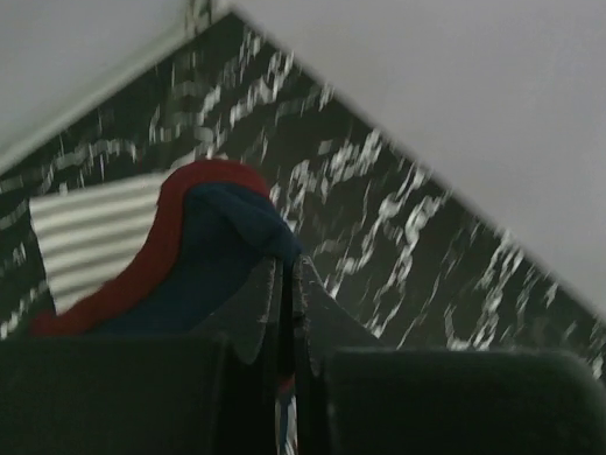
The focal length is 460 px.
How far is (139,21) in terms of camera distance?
52.3 cm

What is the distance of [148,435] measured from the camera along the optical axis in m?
0.03

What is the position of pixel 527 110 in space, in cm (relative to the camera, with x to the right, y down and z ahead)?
(24.3, -12.7, 48.9)

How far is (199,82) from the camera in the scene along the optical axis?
547 mm

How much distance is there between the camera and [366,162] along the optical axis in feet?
1.96

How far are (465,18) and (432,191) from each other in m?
0.23

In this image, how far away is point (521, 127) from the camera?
0.51 m

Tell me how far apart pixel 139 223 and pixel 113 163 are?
76mm

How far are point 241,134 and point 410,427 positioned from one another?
0.53 meters

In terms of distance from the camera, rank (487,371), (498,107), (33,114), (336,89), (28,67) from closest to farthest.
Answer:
1. (487,371)
2. (28,67)
3. (33,114)
4. (498,107)
5. (336,89)

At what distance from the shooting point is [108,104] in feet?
1.61

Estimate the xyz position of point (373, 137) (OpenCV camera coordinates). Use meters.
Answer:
(0.096, -0.123, 0.618)

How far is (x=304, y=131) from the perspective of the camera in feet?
1.90

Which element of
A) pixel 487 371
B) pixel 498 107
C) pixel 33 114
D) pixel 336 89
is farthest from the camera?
pixel 336 89

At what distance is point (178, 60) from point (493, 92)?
1.215 feet

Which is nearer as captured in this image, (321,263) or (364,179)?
(321,263)

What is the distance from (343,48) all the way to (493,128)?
206 mm

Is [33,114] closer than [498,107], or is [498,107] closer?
[33,114]

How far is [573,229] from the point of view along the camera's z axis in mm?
568

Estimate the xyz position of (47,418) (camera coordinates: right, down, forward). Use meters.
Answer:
(-0.018, 0.013, 0.031)

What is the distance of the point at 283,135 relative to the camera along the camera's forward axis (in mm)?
564

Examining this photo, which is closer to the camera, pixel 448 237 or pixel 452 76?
pixel 452 76

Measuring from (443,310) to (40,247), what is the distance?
442mm
